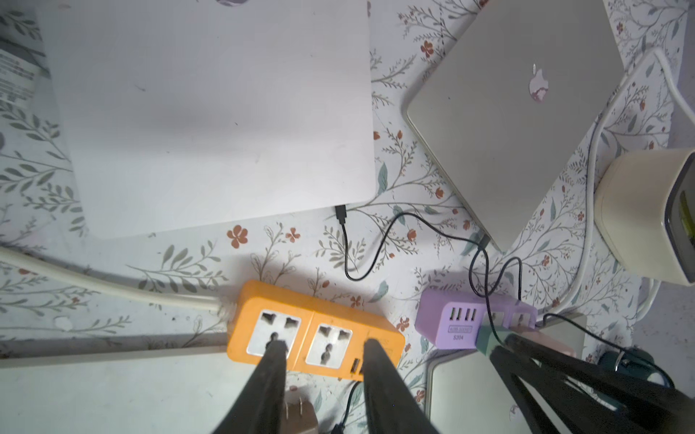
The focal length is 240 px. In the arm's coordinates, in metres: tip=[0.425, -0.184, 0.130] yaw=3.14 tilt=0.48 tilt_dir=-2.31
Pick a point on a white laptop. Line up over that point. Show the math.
White laptop: pixel (215, 100)
Going straight down, the gripper lands at: (285, 262)
Error right in the picture ~ -0.045 m
Error up in the picture ~ 0.115 m
Picture right, in the arm's axes = (cos(yaw), sin(yaw)) = (cos(3.14), sin(3.14)) = (-1.000, 0.002)
Picture up, in the arm's axes = (-sin(yaw), cos(yaw)) = (-0.002, -1.000)
Move = error right * picture right + error up * picture up = -0.045 * (-1.000, 0.002) + 0.115 * (-0.002, -1.000) = (0.045, -0.115) m
Goal = tip + move = (0.425, -0.184) + (0.045, -0.115) = (0.470, -0.299) m
Distance to move = sqrt(0.045**2 + (-0.115)**2) = 0.123 m
Lined up already (within 0.02 m)? 0.123 >= 0.02, so no
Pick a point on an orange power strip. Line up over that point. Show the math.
Orange power strip: pixel (324, 330)
Going straight down, the gripper lands at: (285, 262)
Error right in the picture ~ 0.027 m
Error up in the picture ~ -0.050 m
Picture right, in the arm's axes = (cos(yaw), sin(yaw)) = (cos(3.14), sin(3.14)) = (-1.000, 0.002)
Picture up, in the arm's axes = (-sin(yaw), cos(yaw)) = (-0.002, -1.000)
Move = error right * picture right + error up * picture up = 0.027 * (-1.000, 0.002) + (-0.050) * (-0.002, -1.000) = (-0.027, 0.050) m
Goal = tip + move = (0.425, -0.184) + (-0.027, 0.050) = (0.398, -0.134) m
Distance to move = sqrt((-0.027)**2 + 0.050**2) = 0.057 m
Lined up already (within 0.02 m)? 0.057 >= 0.02, so no
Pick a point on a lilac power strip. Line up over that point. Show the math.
Lilac power strip: pixel (452, 312)
Going straight down, the gripper lands at: (285, 262)
Error right in the picture ~ 0.167 m
Error up in the picture ~ -0.063 m
Picture right, in the arm's axes = (cos(yaw), sin(yaw)) = (cos(3.14), sin(3.14)) = (-1.000, 0.002)
Picture up, in the arm's axes = (-sin(yaw), cos(yaw)) = (-0.002, -1.000)
Move = error right * picture right + error up * picture up = 0.167 * (-1.000, 0.002) + (-0.063) * (-0.002, -1.000) = (-0.167, 0.063) m
Goal = tip + move = (0.425, -0.184) + (-0.167, 0.063) = (0.258, -0.121) m
Distance to move = sqrt((-0.167)**2 + 0.063**2) = 0.178 m
Lined up already (within 0.02 m)? 0.178 >= 0.02, so no
